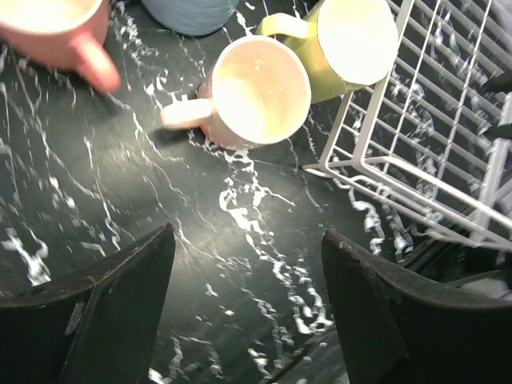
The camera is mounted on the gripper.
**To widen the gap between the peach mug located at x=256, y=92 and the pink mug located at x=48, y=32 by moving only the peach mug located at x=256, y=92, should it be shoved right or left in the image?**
Right.

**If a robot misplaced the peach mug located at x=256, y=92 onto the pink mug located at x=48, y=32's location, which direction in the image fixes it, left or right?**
Right.

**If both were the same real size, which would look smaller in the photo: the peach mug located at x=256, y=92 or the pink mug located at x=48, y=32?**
The peach mug.

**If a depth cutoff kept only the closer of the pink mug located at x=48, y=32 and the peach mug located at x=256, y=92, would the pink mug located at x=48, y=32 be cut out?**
No.

